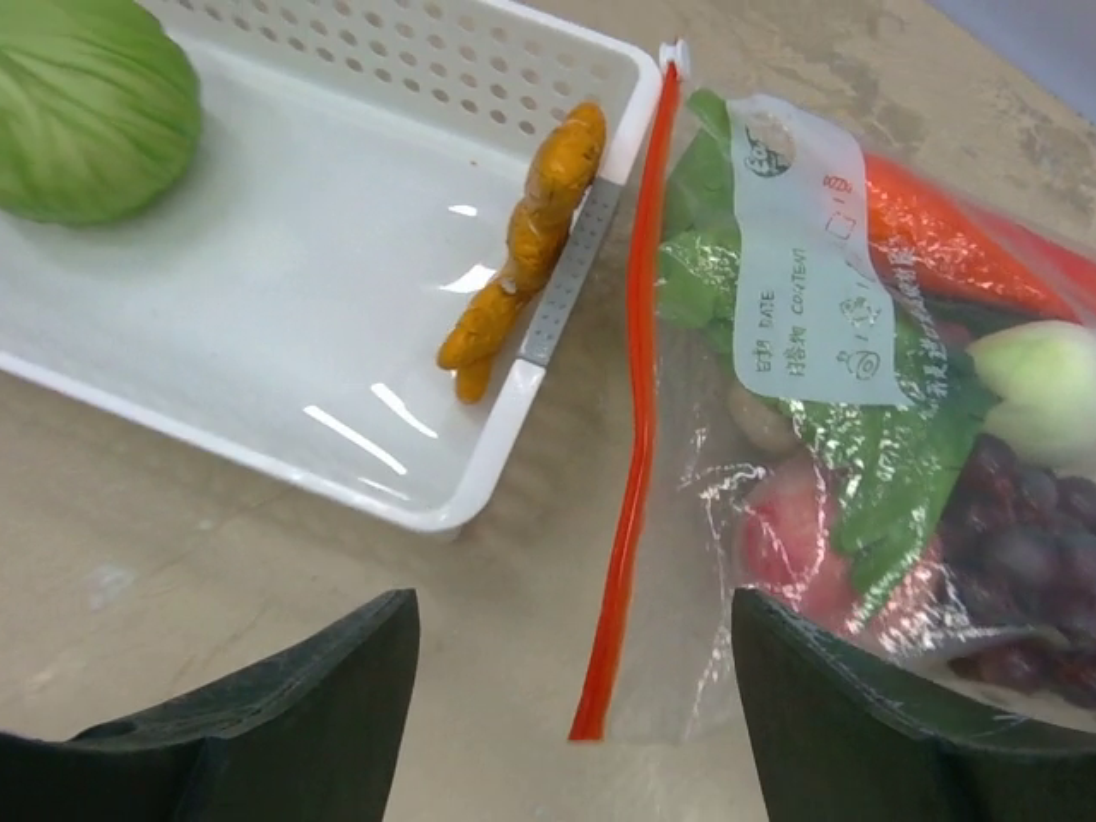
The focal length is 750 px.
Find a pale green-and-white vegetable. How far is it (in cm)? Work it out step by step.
Location: (1069, 386)
Edge pixels: (1071, 465), (1077, 325)
Apparent size = sqrt((1077 - 1071)**2 + (465 - 325)**2) = 140 px
Real size ~ 4.9 cm
Distance = focal length * real size / apparent size = 750 * 4.9 / 140 = 26.3 cm
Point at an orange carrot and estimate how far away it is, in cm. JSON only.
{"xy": [958, 240], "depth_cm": 27.4}
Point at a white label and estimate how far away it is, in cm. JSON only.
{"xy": [812, 274], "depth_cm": 25.1}
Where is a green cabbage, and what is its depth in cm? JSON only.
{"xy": [59, 103], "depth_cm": 27.1}
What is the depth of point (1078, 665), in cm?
22.6
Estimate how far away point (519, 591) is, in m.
0.307
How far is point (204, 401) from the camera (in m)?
0.318
